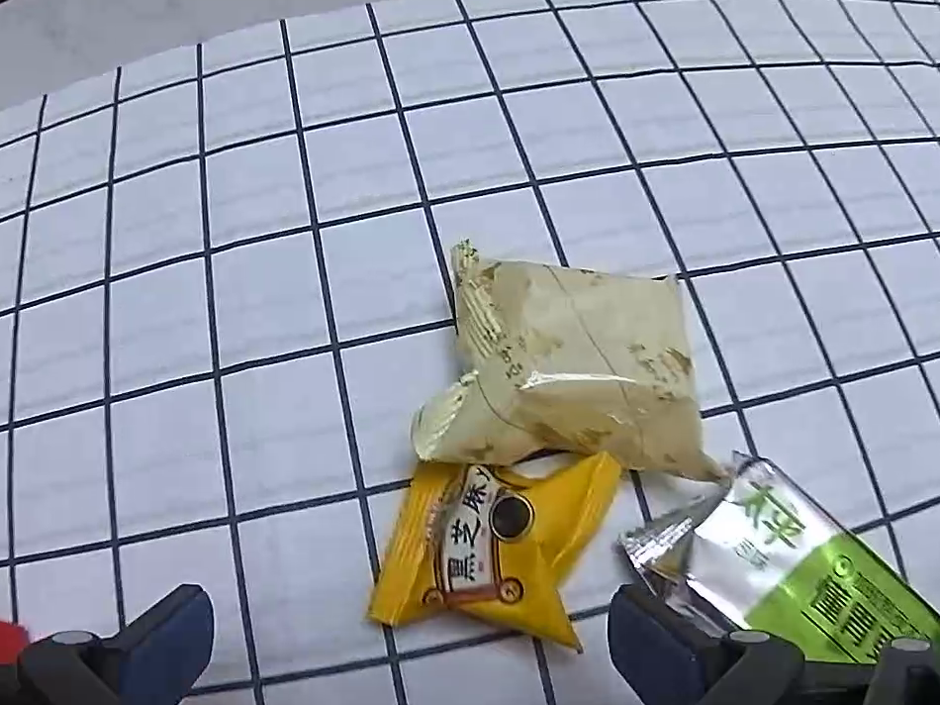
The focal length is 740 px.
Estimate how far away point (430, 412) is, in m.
0.186
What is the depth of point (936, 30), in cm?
27.1
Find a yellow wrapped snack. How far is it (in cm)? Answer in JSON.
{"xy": [500, 553], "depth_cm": 17.3}
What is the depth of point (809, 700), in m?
0.080
